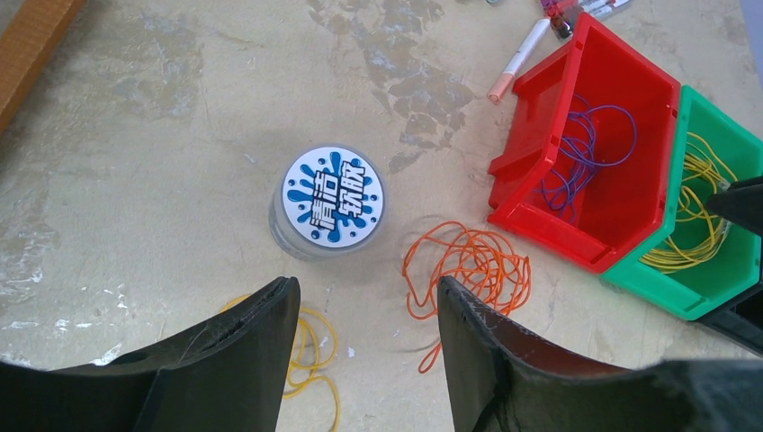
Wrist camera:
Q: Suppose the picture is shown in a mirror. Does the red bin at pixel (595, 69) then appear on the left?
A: Yes.
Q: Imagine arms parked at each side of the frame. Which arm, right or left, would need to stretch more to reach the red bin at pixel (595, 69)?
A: Left.
